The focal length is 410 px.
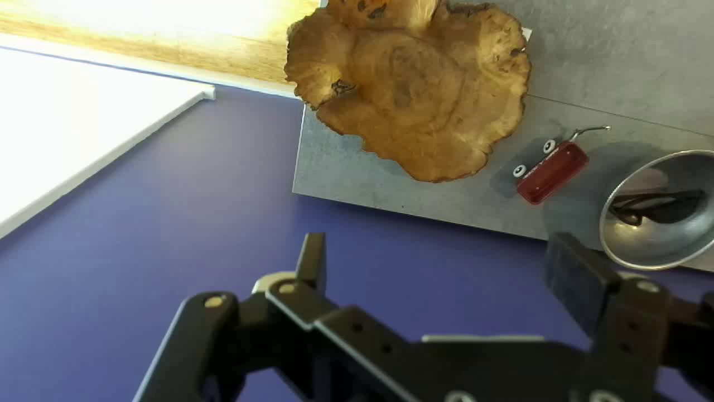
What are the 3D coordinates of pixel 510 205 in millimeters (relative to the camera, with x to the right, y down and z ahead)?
(244, 3, 661)

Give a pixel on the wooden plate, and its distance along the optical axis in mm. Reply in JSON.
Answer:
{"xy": [418, 106], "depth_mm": 572}

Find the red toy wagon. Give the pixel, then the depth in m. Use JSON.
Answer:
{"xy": [552, 172], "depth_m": 0.591}

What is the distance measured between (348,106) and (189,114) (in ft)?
1.896

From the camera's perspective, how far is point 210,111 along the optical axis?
3.278 ft

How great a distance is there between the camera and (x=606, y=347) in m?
0.085

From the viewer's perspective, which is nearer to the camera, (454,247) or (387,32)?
(387,32)

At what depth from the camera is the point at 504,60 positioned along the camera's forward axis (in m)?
0.509

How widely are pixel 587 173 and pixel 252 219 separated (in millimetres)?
526

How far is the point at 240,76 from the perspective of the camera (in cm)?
127.9

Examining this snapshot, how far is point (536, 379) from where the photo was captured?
0.084m

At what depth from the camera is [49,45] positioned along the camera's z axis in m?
1.192

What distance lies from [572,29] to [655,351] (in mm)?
562

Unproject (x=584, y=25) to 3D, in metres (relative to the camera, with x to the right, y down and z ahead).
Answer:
(0.292, -0.230, 0.531)

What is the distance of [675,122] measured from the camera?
0.591 meters

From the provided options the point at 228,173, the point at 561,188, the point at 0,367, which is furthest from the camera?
the point at 228,173

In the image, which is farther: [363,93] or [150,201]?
[150,201]

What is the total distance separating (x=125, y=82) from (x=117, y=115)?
0.228 metres

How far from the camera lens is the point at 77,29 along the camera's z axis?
4.028 feet
